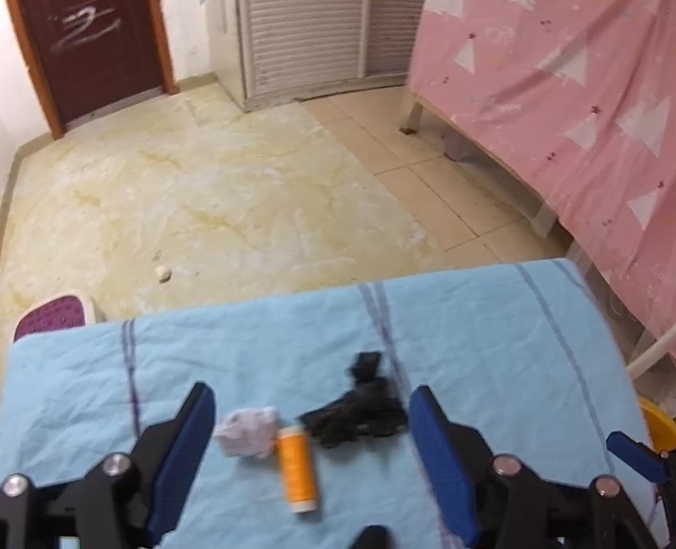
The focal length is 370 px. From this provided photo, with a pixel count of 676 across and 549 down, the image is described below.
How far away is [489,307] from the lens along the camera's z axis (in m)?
0.315

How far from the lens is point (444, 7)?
128.5 centimetres

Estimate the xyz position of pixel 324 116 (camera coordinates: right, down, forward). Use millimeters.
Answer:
(-63, -889, 1951)

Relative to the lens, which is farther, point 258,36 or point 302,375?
point 258,36

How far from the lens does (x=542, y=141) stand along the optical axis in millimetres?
1210

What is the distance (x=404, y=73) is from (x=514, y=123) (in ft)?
4.208

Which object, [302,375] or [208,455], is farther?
[302,375]

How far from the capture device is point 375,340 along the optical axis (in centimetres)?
28.7

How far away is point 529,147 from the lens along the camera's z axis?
49.96 inches

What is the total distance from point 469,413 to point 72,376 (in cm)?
31.9

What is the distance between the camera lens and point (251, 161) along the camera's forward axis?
1657 millimetres

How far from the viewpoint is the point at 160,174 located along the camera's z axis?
1582 mm

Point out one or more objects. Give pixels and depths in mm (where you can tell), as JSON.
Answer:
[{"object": "light blue cloth", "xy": [486, 334], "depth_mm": 299}, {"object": "crumpled white tissue", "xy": [246, 433], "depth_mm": 213}, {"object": "orange bottle", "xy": [298, 469], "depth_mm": 210}, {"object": "crumpled black bag", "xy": [356, 409], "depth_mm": 230}, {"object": "purple stool", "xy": [55, 316], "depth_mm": 977}, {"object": "yellow bin", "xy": [658, 424]}]

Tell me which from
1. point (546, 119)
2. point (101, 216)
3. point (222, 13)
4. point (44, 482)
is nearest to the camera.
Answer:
point (44, 482)

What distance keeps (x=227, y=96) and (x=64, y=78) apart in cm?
110.5

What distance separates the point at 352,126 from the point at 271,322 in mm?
1819

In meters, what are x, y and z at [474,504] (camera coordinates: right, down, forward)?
(0.031, 0.049, 0.066)

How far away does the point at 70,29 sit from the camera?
1413 mm
